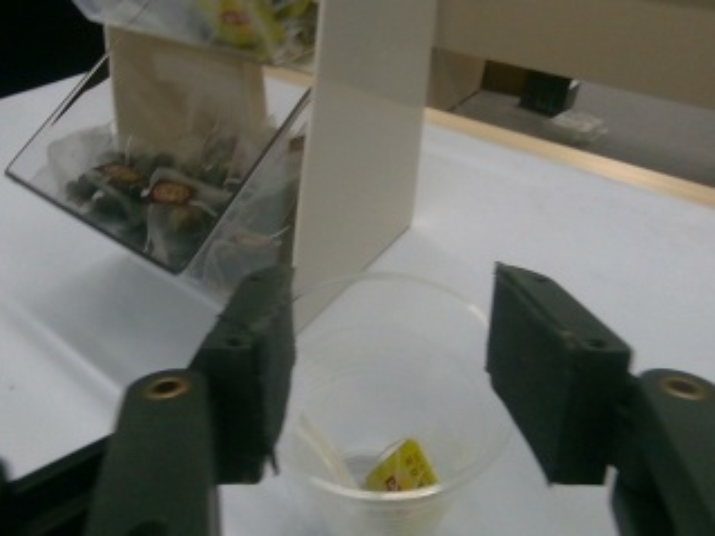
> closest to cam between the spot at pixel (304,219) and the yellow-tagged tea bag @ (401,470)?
yellow-tagged tea bag @ (401,470)
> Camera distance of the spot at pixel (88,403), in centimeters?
21.7
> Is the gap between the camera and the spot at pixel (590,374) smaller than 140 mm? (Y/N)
Y.
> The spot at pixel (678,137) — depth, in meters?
1.860
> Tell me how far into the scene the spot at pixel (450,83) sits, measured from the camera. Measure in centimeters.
191.2
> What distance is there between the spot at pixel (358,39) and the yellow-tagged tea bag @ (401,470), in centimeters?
16.8
